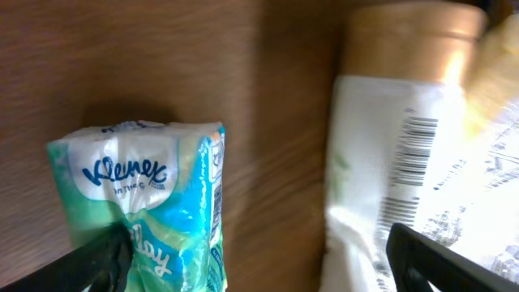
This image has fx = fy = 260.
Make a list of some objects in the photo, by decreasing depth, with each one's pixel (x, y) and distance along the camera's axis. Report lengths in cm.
1. white spice bottle: [398, 105], 10.8 cm
2. teal Kleenex tissue pack: [163, 182], 7.9 cm

